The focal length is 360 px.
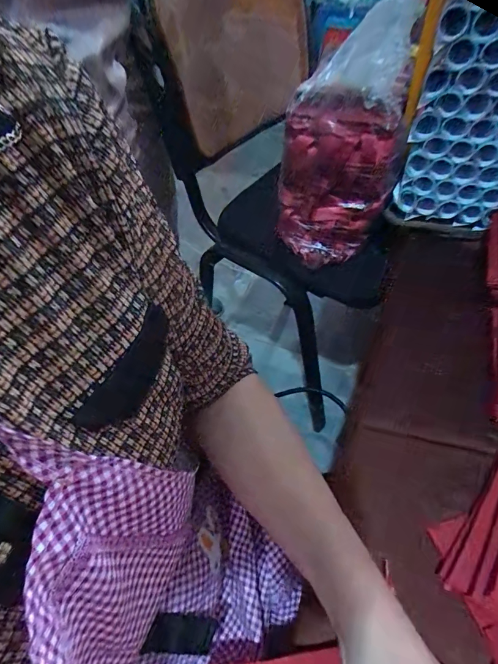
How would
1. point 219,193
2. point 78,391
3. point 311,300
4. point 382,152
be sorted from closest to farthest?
point 78,391, point 382,152, point 311,300, point 219,193

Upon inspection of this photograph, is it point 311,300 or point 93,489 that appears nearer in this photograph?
point 93,489

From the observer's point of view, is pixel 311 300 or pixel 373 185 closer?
pixel 373 185

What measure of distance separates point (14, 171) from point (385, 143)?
48.0 centimetres

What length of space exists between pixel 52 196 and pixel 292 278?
52.1cm

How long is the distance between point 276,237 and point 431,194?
244mm

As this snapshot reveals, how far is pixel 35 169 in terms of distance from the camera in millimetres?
157

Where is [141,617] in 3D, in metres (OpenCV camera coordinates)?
(-0.072, 0.191, 0.240)

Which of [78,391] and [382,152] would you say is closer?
[78,391]

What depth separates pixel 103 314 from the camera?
0.183 m

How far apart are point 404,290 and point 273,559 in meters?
0.454

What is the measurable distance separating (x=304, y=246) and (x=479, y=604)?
1.641ft

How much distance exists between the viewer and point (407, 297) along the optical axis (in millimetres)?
612

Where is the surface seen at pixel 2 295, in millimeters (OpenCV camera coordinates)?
(-102, -15, 150)

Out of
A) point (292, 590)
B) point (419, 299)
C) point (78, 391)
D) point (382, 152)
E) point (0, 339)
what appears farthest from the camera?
point (419, 299)

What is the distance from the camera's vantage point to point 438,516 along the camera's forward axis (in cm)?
30.5

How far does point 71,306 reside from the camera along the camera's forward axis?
173 mm

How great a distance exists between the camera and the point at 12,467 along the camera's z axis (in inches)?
6.30

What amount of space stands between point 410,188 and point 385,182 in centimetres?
4.1

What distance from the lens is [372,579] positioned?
0.695ft

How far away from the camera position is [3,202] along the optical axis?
151 mm

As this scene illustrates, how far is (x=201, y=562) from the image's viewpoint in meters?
0.308

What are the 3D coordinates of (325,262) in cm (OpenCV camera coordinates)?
(12.9, -11.7, 62.3)
